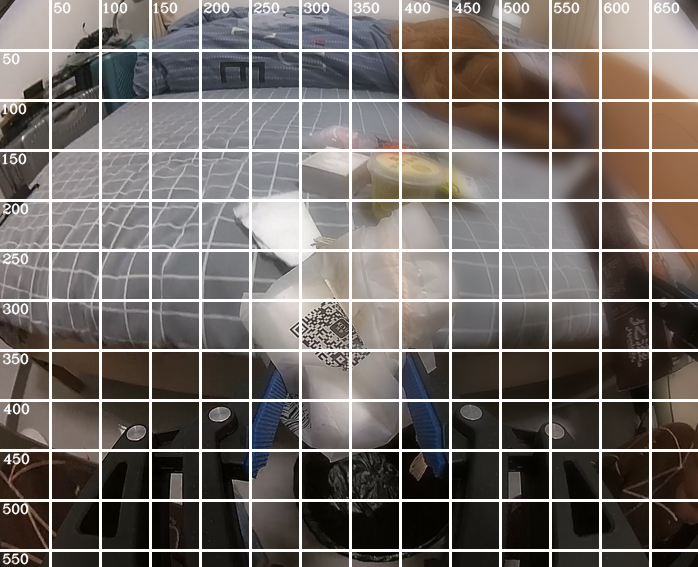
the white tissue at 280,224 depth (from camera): 28.5 centimetres
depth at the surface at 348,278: 11.9 centimetres
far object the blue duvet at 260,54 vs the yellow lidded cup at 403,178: the blue duvet
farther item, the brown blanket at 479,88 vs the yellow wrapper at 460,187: the brown blanket
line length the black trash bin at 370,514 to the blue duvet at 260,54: 129.9 centimetres
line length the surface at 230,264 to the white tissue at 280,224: 6.4 centimetres
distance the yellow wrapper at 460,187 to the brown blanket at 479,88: 58.2 centimetres
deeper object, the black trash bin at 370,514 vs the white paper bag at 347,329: the black trash bin
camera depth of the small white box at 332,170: 33.6 centimetres
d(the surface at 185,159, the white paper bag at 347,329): 45.1 centimetres
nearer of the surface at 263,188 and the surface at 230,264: the surface at 230,264
